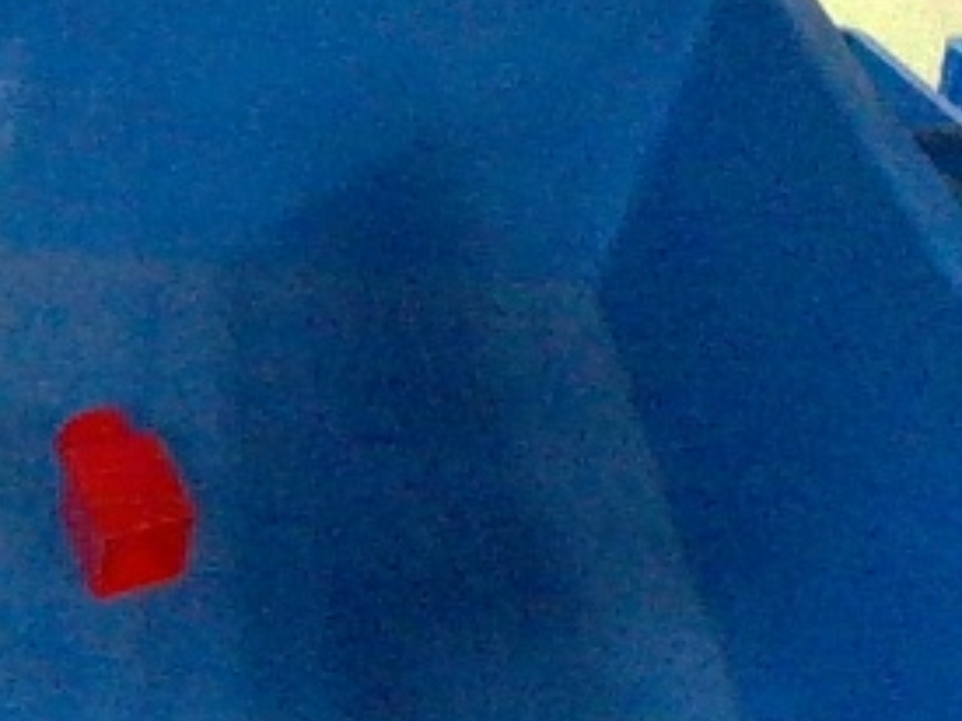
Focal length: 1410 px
Q: Can you estimate how wide the red block at (127,505) actually is?
A: approx. 0.044 m
Q: how long the red block at (127,505) in real life
A: approx. 0.063 m
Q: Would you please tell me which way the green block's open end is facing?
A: The block in the photo is actually red, not green.
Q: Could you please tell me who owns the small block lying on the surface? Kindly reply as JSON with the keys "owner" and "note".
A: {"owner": null, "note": "The photo can't show who owns the block."}
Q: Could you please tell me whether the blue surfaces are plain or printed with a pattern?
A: Plain, with no printed pattern
